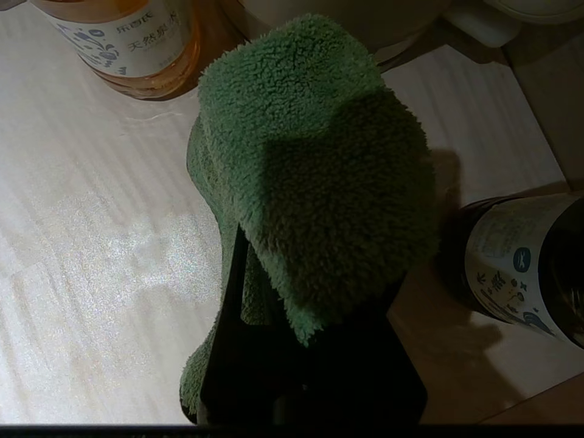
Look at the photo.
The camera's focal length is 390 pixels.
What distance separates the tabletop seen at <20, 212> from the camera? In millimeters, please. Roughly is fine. approximately 226 mm
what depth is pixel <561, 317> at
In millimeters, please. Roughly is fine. approximately 145 mm
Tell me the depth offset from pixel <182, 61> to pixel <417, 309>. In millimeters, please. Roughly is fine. approximately 40 mm
